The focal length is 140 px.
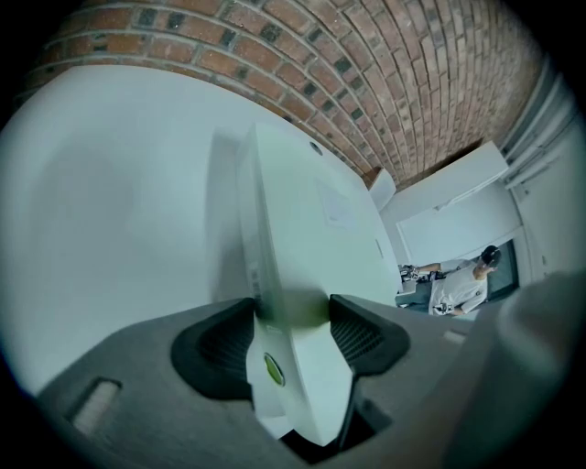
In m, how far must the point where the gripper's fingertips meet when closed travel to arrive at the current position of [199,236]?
0.103

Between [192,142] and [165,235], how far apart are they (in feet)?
0.415

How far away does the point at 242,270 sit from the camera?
0.414 ft

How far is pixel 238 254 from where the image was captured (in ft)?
0.427

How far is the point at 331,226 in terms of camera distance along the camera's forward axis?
0.127 meters

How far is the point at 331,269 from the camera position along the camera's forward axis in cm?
11.0

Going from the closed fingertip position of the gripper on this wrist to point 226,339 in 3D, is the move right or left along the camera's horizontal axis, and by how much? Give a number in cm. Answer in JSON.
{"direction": "left", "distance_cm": 4.2}

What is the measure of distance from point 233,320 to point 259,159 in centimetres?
11.9

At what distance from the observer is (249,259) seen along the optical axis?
4.19 inches

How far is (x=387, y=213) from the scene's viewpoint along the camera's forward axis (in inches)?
41.43

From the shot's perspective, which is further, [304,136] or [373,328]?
[304,136]

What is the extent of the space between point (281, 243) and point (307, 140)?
423mm

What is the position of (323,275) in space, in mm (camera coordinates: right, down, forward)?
(25, 35, 105)

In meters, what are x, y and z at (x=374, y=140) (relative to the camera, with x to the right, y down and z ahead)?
(0.382, -0.417, 0.515)

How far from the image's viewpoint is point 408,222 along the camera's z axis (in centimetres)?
96.7

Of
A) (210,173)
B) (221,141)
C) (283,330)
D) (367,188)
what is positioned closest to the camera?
(283,330)

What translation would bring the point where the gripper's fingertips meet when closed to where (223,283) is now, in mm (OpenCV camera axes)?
(-68, -7, 1)

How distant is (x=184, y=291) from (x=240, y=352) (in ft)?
0.203

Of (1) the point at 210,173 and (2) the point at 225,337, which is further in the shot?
(1) the point at 210,173

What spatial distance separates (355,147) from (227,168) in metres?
0.614

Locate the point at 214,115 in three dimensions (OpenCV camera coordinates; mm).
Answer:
(-131, -196, 176)

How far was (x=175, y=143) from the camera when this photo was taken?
119mm

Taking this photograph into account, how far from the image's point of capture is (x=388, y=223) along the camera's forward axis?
1.052 meters

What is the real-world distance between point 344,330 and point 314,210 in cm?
9.5

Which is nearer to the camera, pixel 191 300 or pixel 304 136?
pixel 191 300

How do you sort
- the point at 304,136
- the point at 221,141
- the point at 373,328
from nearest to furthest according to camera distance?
the point at 373,328 → the point at 221,141 → the point at 304,136

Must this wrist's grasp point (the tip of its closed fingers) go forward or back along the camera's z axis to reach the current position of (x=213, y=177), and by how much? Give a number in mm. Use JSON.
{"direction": "forward", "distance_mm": 32}
